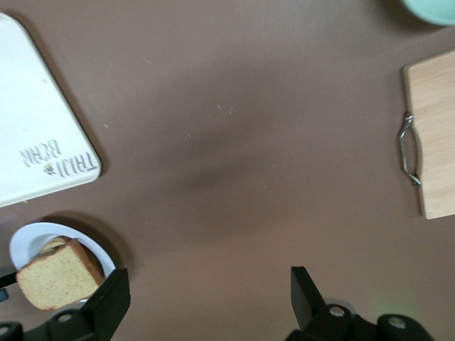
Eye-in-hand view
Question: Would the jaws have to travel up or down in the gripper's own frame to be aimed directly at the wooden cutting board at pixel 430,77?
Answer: up

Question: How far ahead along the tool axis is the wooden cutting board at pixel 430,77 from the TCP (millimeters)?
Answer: 187 mm

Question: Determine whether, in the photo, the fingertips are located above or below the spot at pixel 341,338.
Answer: above

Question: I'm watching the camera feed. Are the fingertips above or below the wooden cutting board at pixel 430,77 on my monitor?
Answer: below

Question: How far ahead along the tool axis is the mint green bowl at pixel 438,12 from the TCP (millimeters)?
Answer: 148 mm

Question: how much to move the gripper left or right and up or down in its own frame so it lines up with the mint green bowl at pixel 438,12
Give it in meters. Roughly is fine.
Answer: right 0.23 m; up 0.21 m

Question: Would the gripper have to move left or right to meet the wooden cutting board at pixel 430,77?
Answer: right

